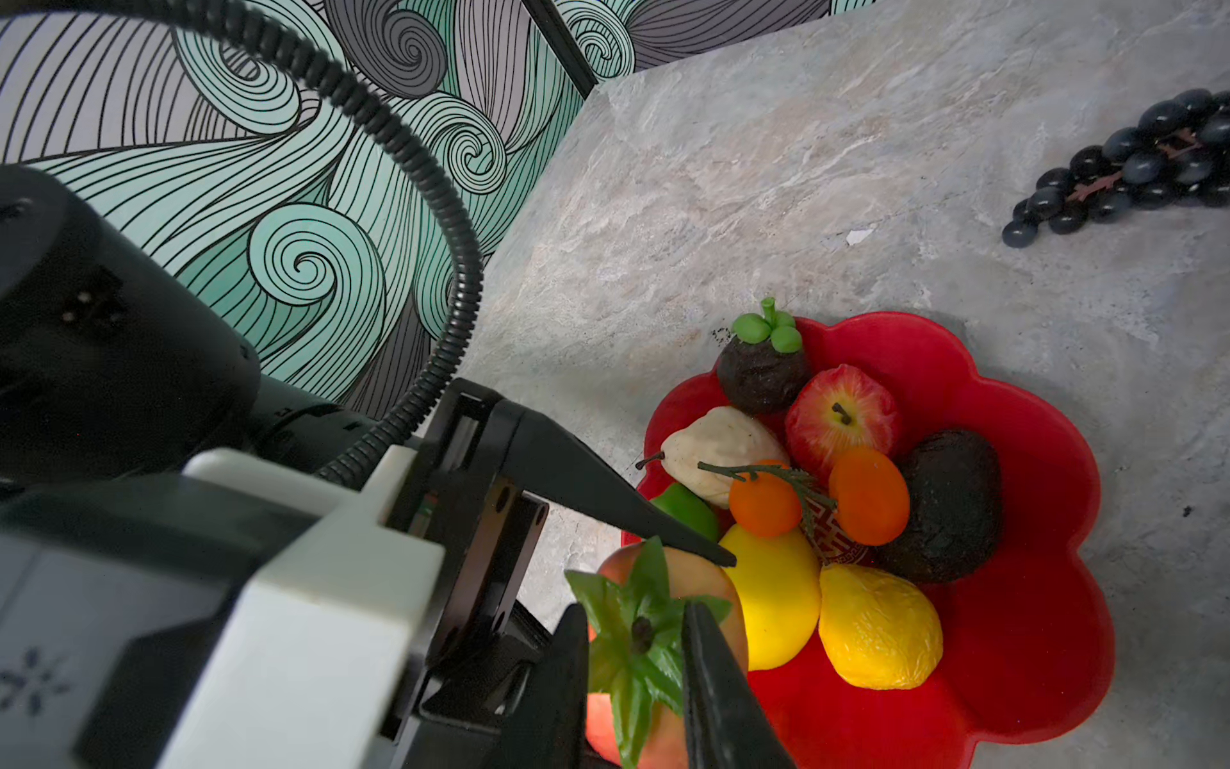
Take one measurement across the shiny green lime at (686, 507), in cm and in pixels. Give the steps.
Real size ≈ 4.4 cm
Edges: (663, 492), (718, 528)
Apparent size = √((718 - 663)² + (528 - 492)²) = 66 px
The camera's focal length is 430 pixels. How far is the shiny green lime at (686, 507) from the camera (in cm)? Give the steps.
Depth = focal length · real size / apparent size = 430 · 4.4 / 66 = 28.7 cm
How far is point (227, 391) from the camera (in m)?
0.125
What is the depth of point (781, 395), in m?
0.280
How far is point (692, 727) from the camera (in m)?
0.079
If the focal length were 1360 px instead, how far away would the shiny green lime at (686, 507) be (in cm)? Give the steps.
Depth = focal length · real size / apparent size = 1360 · 4.4 / 66 = 90.7 cm
